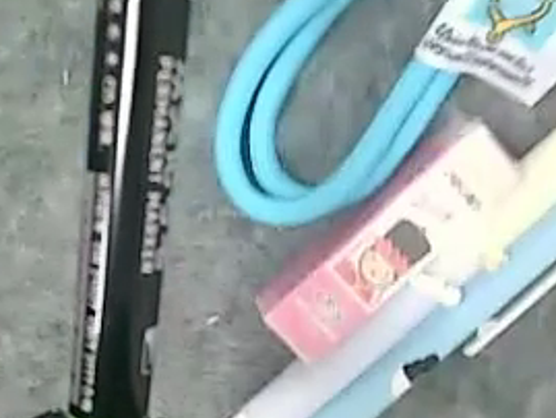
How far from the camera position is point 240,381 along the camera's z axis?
21.4 centimetres

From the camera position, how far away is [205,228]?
0.205 meters

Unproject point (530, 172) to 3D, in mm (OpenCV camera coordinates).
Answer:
(53, -7, 207)

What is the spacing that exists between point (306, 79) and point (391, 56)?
1.8cm

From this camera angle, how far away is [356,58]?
0.202 m

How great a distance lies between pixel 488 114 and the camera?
8.30 inches

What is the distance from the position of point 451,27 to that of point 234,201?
0.055 m

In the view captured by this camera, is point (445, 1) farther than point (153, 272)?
Yes

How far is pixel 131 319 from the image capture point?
121mm

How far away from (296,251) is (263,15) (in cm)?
5.1

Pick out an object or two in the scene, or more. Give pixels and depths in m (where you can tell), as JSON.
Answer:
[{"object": "pink eraser", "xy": [371, 272], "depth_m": 0.197}, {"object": "light blue looped cord", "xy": [327, 116]}, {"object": "blue-and-white pen", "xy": [461, 323], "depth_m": 0.213}, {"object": "small printed tag", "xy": [517, 13], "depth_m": 0.200}]

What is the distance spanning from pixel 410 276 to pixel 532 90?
0.155ft

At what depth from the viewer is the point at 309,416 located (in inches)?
8.34

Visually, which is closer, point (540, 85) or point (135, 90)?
point (135, 90)

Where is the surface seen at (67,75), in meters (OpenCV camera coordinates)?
(-0.043, -0.028, 0.192)

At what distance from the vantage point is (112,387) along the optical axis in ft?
0.401

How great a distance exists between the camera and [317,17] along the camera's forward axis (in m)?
0.195
